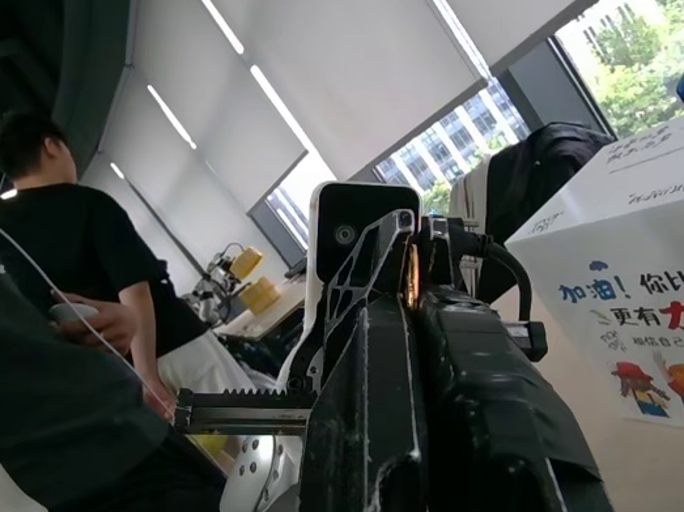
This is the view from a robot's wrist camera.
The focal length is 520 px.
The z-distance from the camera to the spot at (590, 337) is 11.7 inches.
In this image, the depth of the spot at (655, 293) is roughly 9.4 inches.
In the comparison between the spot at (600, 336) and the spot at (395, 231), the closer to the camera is the spot at (395, 231).
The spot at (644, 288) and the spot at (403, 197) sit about 5.3 inches from each other.
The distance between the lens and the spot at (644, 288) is 9.6 inches.
